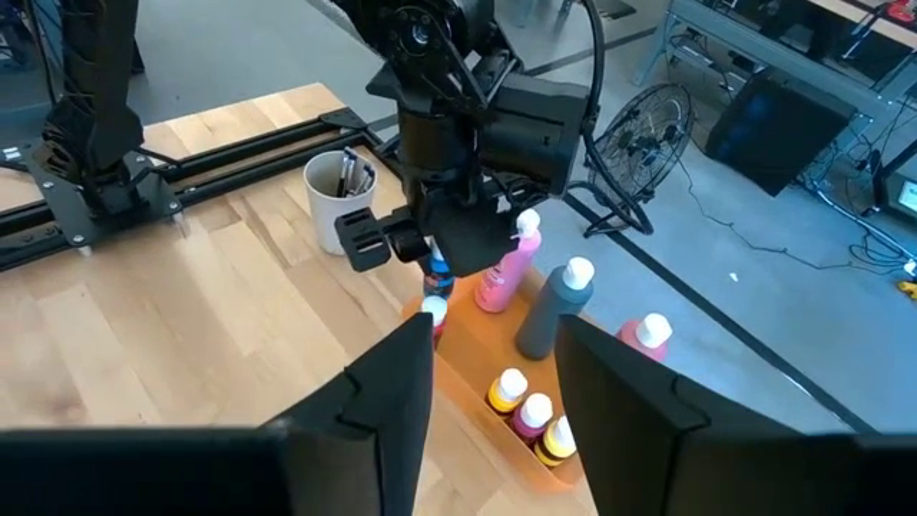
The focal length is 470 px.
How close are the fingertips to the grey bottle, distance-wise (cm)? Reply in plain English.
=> Looks like 39.6 centimeters.
